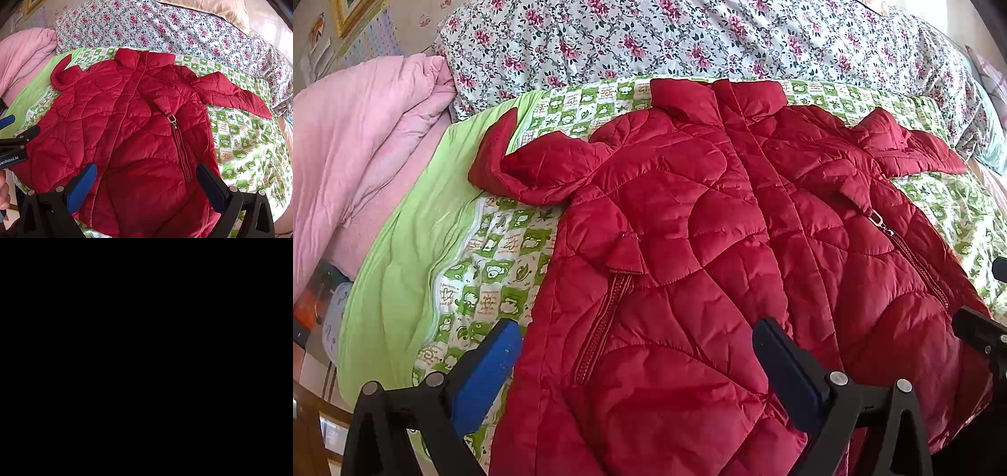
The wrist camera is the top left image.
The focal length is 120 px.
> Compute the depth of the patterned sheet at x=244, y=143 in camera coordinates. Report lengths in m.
It's about 0.252 meters away.
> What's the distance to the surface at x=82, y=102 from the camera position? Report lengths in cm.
Looks like 31.7 centimeters.
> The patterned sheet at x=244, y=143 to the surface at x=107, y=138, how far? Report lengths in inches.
The distance is about 14.4 inches.
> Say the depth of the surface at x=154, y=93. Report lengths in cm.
Somewhere near 33.0 centimeters.
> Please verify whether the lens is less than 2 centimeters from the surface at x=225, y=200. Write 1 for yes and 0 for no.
0
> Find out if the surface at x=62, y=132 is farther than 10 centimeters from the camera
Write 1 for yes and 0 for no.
1
